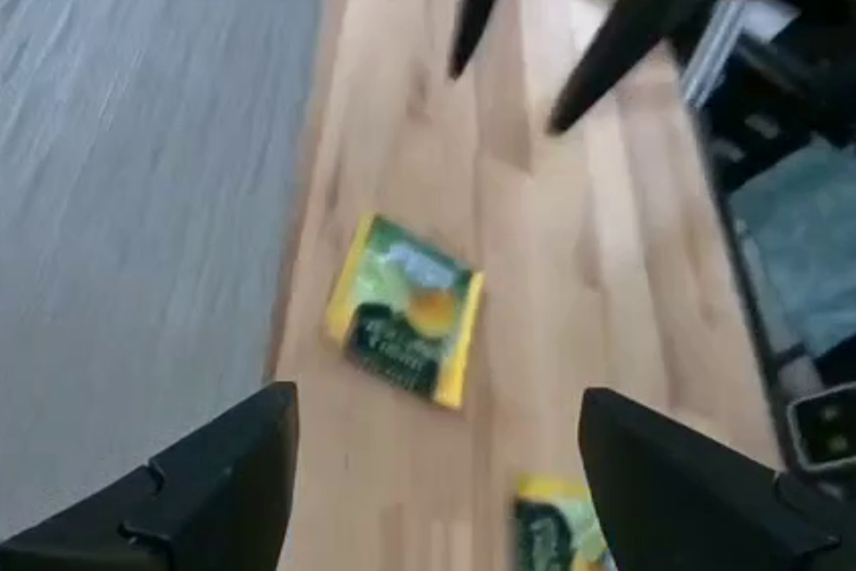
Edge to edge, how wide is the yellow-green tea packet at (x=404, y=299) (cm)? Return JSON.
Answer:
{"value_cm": 6.5}
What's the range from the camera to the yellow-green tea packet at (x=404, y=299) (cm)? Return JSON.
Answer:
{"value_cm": 28.8}
